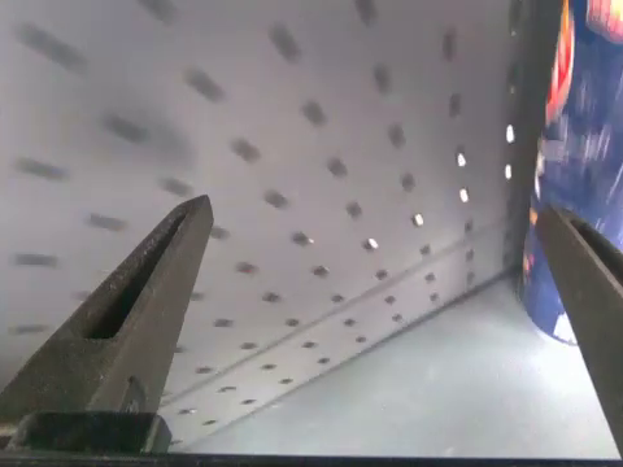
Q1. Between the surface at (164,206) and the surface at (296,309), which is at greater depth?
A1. the surface at (296,309)

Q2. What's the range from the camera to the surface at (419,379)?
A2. 236mm

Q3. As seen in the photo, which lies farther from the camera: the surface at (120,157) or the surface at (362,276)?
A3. the surface at (362,276)

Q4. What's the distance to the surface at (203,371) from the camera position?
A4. 192mm

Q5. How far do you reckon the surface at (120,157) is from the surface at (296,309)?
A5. 100mm

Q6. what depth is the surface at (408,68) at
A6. 125mm

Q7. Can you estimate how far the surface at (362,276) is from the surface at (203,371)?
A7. 82mm

